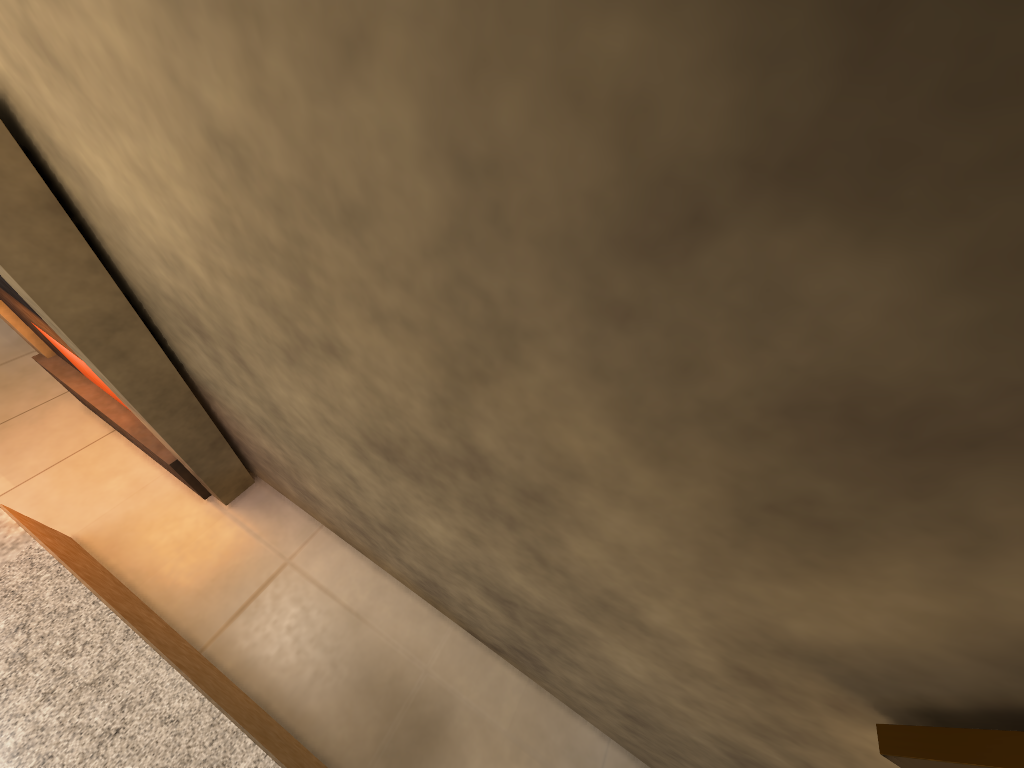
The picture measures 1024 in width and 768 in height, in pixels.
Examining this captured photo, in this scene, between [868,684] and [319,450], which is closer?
[868,684]

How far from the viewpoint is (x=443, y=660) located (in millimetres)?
2395

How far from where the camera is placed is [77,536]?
240.3cm

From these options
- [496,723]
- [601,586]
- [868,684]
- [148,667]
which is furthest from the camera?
[496,723]

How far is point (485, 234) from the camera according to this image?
55.1 cm

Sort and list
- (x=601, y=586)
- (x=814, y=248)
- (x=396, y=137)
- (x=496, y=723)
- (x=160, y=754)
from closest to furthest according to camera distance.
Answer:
1. (x=814, y=248)
2. (x=396, y=137)
3. (x=601, y=586)
4. (x=160, y=754)
5. (x=496, y=723)

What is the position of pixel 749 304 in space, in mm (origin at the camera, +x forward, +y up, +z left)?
(433, 94, -280)

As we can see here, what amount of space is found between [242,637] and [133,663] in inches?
36.17

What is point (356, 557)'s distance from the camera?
2.667 meters

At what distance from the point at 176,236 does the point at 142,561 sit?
252.2cm

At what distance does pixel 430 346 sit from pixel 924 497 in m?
0.801

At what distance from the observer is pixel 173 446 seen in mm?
2080

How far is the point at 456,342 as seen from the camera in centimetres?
73.4

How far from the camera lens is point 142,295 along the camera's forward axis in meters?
1.543

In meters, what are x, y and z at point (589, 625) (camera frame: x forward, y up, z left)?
(1.316, -0.866, -0.278)

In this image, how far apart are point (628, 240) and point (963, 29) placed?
27.3cm

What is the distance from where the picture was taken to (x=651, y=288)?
0.478 meters

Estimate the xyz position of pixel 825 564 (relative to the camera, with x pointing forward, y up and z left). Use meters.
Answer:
(0.614, -0.302, -0.525)

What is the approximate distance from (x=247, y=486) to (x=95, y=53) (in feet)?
9.096

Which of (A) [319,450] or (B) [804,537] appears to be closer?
(B) [804,537]

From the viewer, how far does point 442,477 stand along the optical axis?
1164 mm

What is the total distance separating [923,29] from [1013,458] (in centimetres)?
43.7

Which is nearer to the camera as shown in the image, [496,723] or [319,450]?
[319,450]
